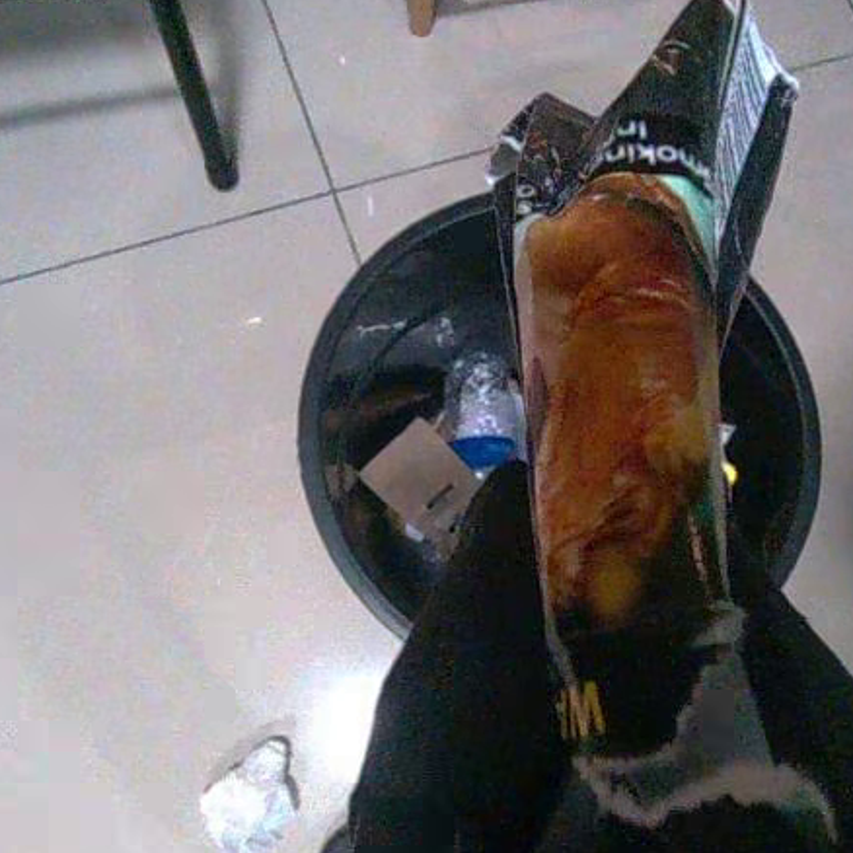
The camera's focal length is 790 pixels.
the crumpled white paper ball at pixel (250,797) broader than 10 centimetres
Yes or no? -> No
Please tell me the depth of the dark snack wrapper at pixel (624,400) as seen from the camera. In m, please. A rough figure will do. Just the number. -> 0.06
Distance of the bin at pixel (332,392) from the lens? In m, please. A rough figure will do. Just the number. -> 0.39
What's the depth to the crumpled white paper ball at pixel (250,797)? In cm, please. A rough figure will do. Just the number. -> 53
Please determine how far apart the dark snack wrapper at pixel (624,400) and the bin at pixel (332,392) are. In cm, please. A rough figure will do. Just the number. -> 34
